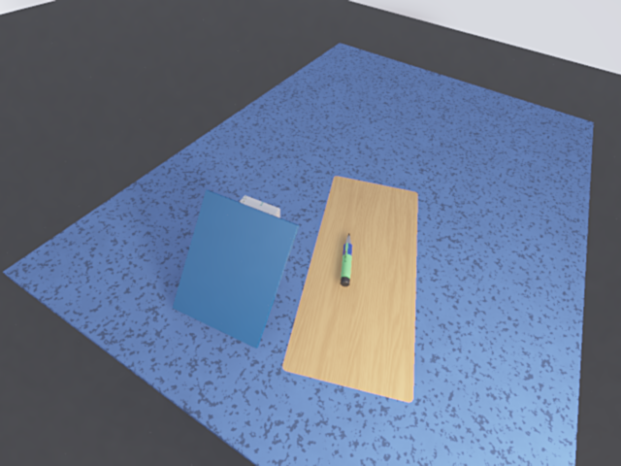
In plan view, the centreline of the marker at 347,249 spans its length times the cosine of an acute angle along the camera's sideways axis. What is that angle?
82°.
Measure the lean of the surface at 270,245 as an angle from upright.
41°.
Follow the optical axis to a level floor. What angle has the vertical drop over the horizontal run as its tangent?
50°.
